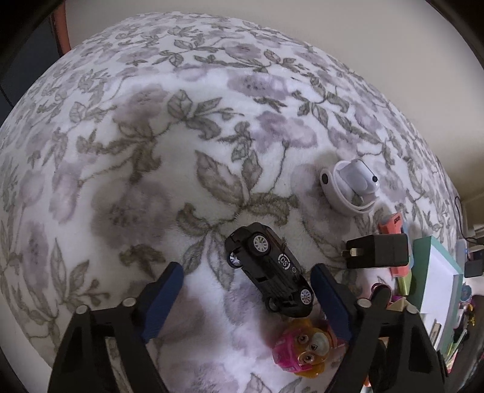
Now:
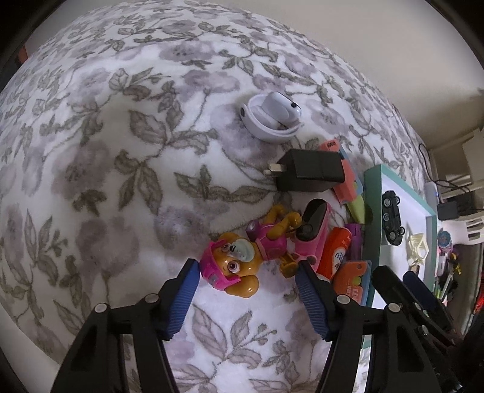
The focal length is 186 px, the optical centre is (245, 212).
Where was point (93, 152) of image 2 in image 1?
[149, 197]
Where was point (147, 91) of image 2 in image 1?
[216, 128]
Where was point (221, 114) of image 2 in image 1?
[301, 177]
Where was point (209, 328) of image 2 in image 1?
[260, 391]
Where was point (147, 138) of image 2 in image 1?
[220, 194]
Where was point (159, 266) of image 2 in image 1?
[224, 340]
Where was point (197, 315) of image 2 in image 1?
[253, 381]
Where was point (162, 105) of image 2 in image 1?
[237, 152]
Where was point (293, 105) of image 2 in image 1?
[374, 178]
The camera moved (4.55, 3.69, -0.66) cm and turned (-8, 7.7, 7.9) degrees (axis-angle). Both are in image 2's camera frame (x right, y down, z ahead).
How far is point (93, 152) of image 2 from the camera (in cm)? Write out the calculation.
In image 1: (149, 197)
Lens distortion: too large to triangulate
Estimated depth ≈ 11.8 cm
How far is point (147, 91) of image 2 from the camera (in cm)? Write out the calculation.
In image 1: (216, 128)
Lens distortion: too large to triangulate
Estimated depth ≈ 14.2 cm
